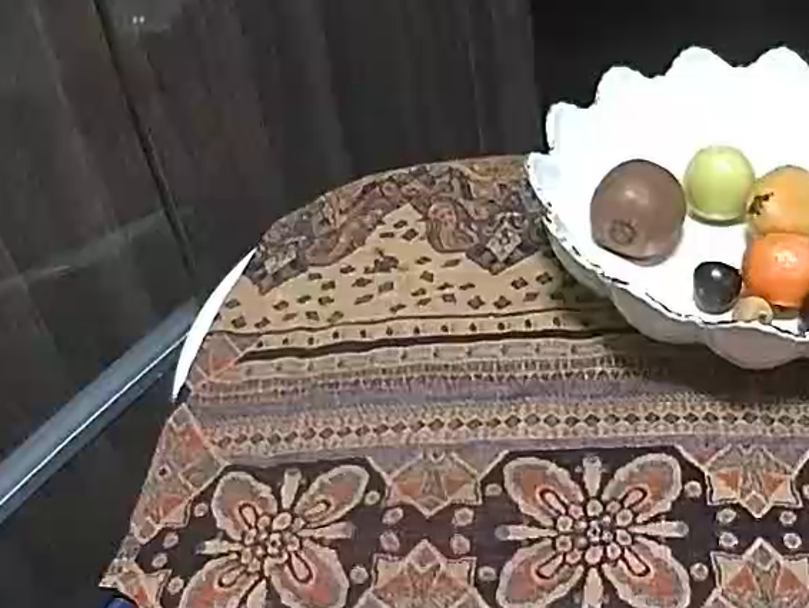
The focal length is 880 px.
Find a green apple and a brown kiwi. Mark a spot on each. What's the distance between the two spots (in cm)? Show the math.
Green apple: at (716, 180), depth ≈ 52.5 cm
Brown kiwi: at (638, 209), depth ≈ 49.8 cm
Difference across the image ≈ 5.9 cm
Depth difference = 52.5 − 49.8 = 2.7 cm
Straight-line distance = √(difference across the image² + depth difference²) = √(5.9² + 2.7²) = 6.5 cm
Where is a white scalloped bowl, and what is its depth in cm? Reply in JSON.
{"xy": [763, 92], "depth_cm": 57.8}
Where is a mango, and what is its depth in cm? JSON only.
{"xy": [792, 202], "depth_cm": 49.6}
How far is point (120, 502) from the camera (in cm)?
61.9
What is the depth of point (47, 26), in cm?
45.1
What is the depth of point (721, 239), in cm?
53.4
